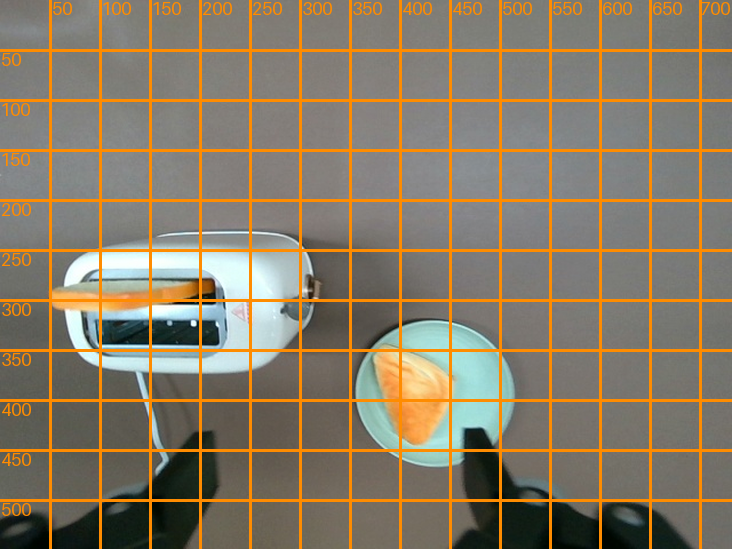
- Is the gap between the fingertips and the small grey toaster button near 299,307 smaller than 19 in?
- yes
